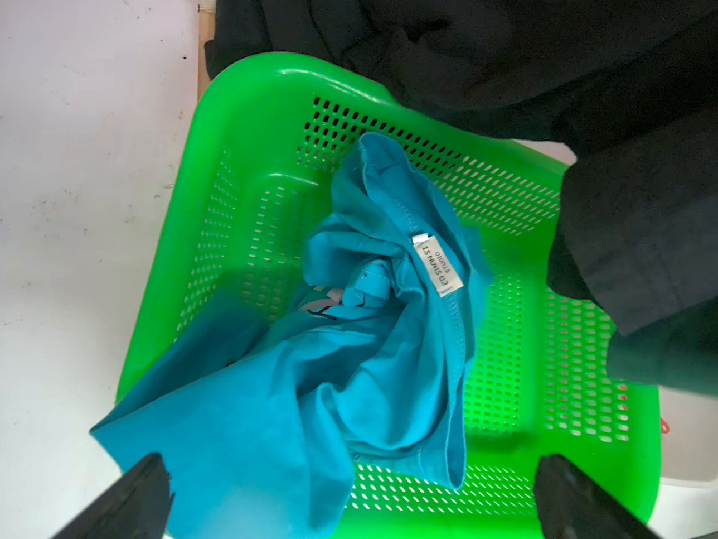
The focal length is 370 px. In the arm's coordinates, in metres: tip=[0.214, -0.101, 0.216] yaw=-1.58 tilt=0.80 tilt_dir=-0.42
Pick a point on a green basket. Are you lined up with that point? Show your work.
Green basket: at (284, 116)
Where the gripper would land, going straight down: (275, 423)
Error right in the picture ~ 0.007 m
Error up in the picture ~ 0.184 m
Picture right, in the arm's axes = (cos(yaw), sin(yaw)) = (cos(-1.58), sin(-1.58)) = (-0.009, -1.000)
Picture up, in the arm's axes = (-sin(yaw), cos(yaw)) = (1.000, -0.009)
Move = error right * picture right + error up * picture up = 0.007 * (-0.009, -1.000) + 0.184 * (1.000, -0.009) = (0.184, -0.009) m
New position = tip + move = (0.214, -0.101) + (0.184, -0.009) = (0.398, -0.110) m
Distance to move = sqrt(0.184**2 + (-0.009)**2) = 0.184 m
Lined up (within 0.02 m)? 0.184 >= 0.02, so no
